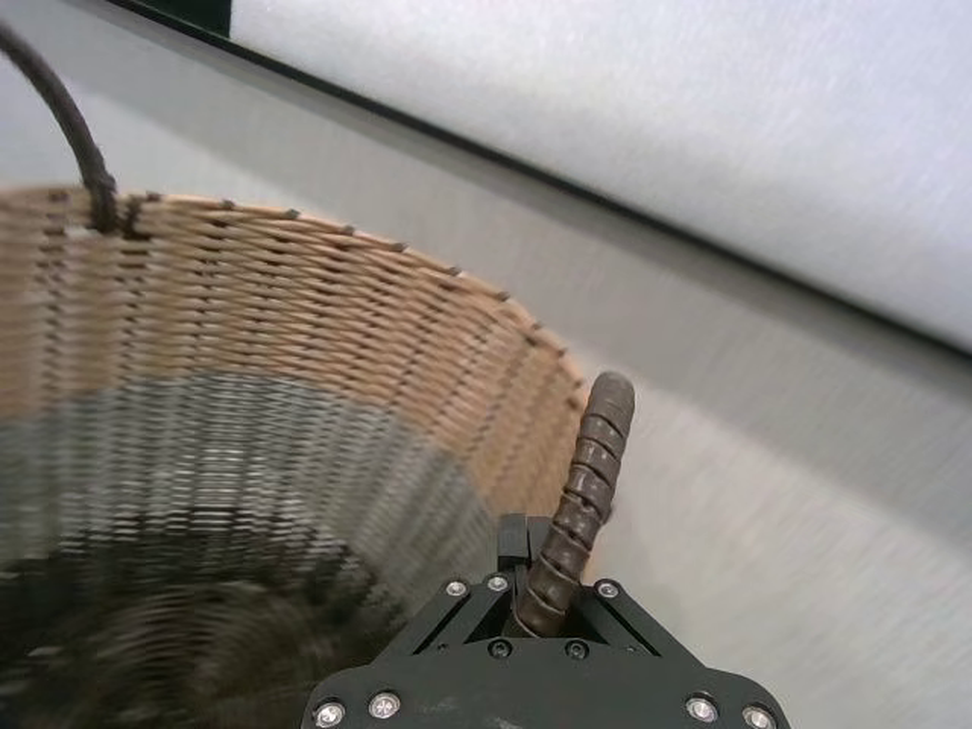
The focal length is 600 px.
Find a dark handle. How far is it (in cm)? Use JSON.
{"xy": [552, 565], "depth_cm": 13.2}
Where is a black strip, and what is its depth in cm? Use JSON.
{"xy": [899, 325], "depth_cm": 38.7}
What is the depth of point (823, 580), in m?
0.474
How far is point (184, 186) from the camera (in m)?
0.716
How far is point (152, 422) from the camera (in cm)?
39.9
